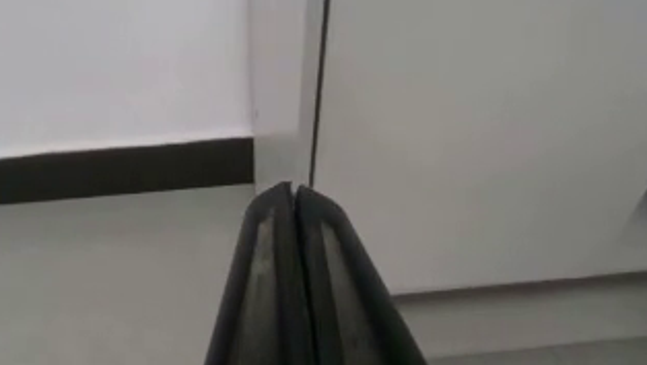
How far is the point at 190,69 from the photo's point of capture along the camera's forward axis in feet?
2.072

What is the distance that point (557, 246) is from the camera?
0.509m

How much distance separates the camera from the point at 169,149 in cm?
68.3

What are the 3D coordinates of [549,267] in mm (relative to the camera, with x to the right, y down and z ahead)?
(168, 65, 529)

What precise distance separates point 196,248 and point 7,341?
206 millimetres

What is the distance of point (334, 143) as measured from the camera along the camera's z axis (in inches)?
15.39

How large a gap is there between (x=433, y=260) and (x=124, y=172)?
0.354 m

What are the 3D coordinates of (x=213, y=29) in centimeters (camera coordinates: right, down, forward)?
(-10.1, -13.6, 60.7)

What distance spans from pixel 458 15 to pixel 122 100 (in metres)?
0.392

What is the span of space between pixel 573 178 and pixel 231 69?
327 millimetres

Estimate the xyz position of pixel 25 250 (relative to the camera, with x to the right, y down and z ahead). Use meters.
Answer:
(-0.309, 0.069, 0.661)

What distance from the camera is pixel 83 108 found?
637 mm

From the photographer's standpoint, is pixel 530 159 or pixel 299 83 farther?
pixel 530 159

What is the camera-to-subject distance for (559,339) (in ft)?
2.166

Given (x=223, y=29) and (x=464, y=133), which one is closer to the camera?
(x=464, y=133)

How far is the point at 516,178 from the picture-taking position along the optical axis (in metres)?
0.443

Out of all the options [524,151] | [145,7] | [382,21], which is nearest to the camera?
[382,21]

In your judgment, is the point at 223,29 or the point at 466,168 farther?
the point at 223,29

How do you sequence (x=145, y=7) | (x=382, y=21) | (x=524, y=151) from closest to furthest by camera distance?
(x=382, y=21) < (x=524, y=151) < (x=145, y=7)

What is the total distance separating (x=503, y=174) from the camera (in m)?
0.439

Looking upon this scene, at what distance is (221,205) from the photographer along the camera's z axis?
719 mm

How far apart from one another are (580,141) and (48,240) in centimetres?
51.0
